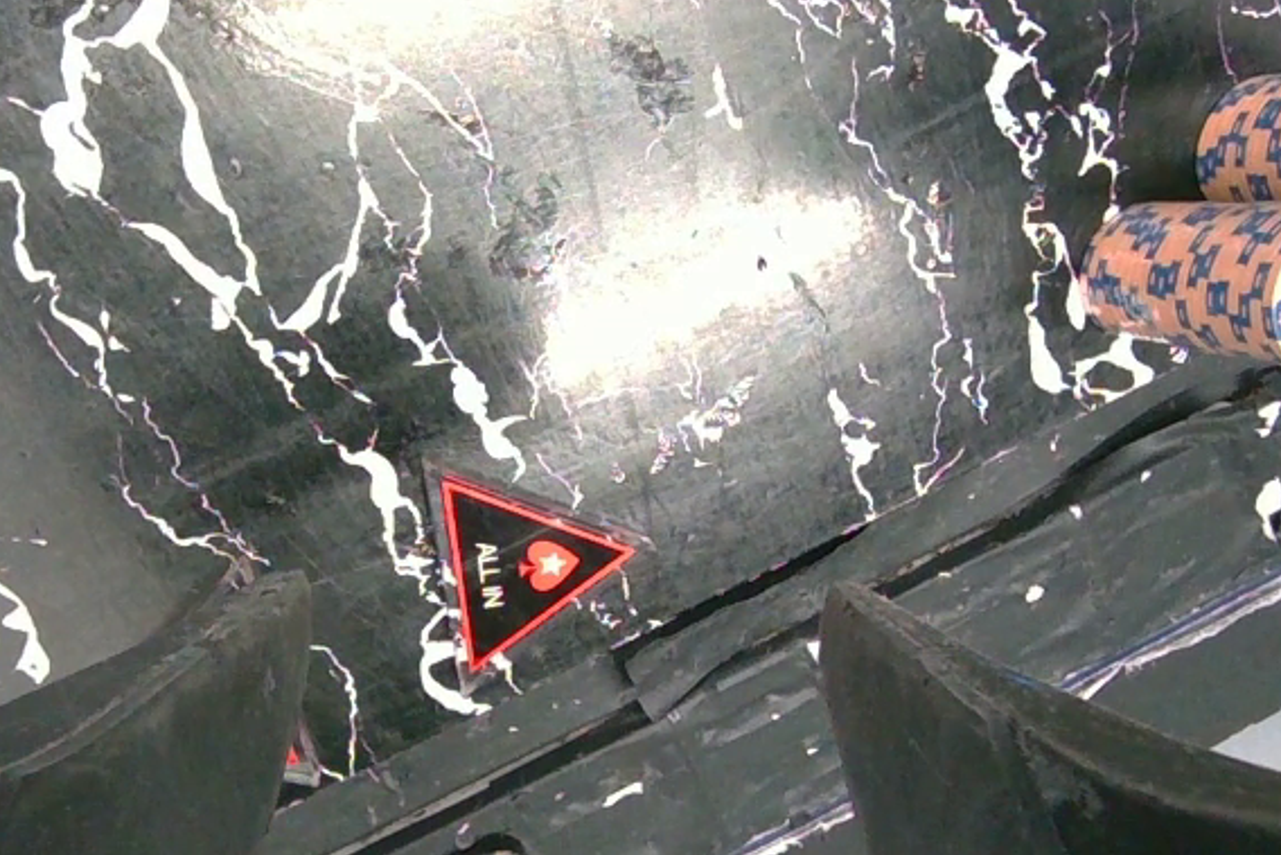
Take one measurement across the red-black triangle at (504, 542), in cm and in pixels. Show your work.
Physical size: about 4.8 cm
Endpoints: (459, 481), (556, 614)
Size in pixels = sqrt((556 - 459)^2 + (614 - 481)^2) = 165 px
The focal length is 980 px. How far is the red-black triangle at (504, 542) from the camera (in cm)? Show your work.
Distance = focal length * physical size / size in pixels = 980 * 4.8 / 165 = 28.5 cm
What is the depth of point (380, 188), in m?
0.244
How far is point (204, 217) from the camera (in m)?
0.238
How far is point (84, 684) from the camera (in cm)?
9.8
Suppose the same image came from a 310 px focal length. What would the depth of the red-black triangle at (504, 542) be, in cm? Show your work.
Distance = focal length * physical size / size in pixels = 310 * 4.8 / 165 = 9.0 cm
